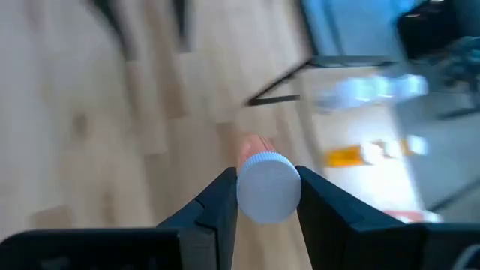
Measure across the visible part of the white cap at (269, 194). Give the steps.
Actual size ≈ 2.7 cm
Endpoints: (269, 152), (269, 223)
Size in the image = 223 − 152 = 71 px
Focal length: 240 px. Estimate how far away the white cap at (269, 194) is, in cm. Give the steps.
Distance = focal length × actual size ÷ size in the image = 240 × 2.7 ÷ 71 = 9.1 cm
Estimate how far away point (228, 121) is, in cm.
42.4
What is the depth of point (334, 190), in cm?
8.0
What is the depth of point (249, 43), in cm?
47.5
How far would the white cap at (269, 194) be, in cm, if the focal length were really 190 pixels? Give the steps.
Distance = focal length × actual size ÷ size in the image = 190 × 2.7 ÷ 71 = 7.2 cm
